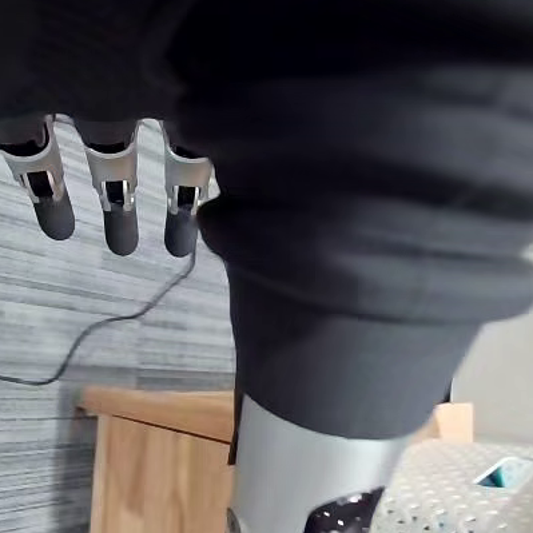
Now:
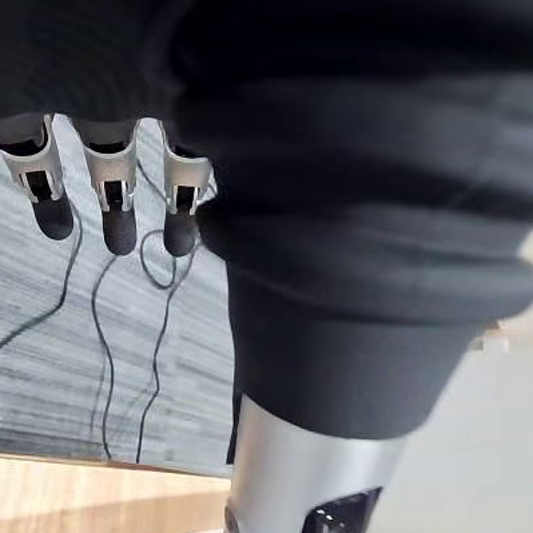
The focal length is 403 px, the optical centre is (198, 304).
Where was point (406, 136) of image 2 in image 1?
on the gripper
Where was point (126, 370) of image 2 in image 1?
hidden
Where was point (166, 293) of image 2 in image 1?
hidden
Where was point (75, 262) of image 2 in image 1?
hidden
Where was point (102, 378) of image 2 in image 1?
hidden
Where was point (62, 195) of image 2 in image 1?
on the gripper
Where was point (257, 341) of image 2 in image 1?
on the gripper
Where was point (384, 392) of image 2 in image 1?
on the gripper
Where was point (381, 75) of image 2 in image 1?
on the gripper
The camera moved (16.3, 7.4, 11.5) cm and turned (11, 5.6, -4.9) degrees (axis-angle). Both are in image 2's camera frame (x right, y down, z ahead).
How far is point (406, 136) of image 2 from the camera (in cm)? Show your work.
Same point in image 1: it moves with the camera, so can't triangulate
Depth ≈ 4.8 cm
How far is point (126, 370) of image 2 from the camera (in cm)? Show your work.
Same point in image 1: hidden, so can't triangulate
Depth ≈ 82.7 cm
